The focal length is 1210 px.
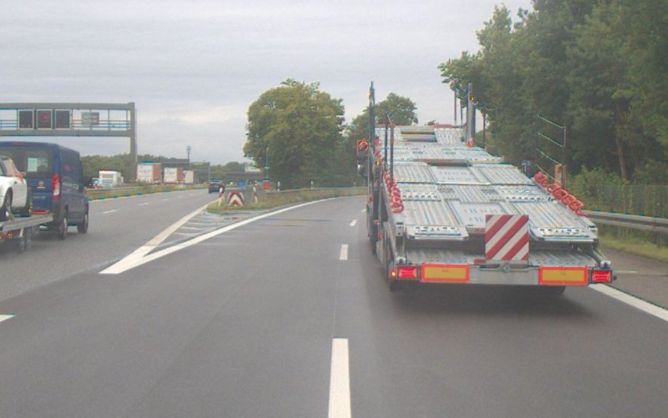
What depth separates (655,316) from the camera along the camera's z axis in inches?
577

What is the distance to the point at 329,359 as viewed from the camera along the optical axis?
10.5 meters

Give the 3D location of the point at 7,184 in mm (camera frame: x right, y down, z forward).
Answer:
(-6400, -455, 23604)

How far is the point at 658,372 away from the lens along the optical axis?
10216 millimetres

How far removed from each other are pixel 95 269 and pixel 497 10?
60671mm

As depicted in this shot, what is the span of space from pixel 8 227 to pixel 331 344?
12.1 meters

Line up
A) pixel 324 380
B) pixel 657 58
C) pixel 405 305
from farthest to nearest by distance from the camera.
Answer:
1. pixel 657 58
2. pixel 405 305
3. pixel 324 380

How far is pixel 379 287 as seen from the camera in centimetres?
1343

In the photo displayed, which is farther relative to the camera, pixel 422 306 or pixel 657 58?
pixel 657 58

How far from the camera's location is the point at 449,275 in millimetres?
13493

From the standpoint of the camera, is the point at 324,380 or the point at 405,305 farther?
the point at 405,305

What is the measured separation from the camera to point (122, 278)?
61.7 ft

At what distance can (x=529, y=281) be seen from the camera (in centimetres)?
1353

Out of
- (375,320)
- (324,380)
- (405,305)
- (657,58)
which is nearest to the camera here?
(324,380)

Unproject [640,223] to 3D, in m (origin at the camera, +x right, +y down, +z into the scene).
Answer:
(7.60, 0.32, 30.31)

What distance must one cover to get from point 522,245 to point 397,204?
3.01 meters

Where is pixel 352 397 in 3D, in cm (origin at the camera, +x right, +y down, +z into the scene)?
(14, 129, 880)

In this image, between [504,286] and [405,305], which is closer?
[504,286]

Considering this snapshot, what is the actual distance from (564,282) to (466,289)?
3.54ft

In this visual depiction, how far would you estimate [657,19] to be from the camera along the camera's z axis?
36.4m

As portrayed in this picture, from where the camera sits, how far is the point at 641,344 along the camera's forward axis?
39.7 ft

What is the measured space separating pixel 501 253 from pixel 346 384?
4.39 metres

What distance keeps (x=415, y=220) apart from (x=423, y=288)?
0.73 meters
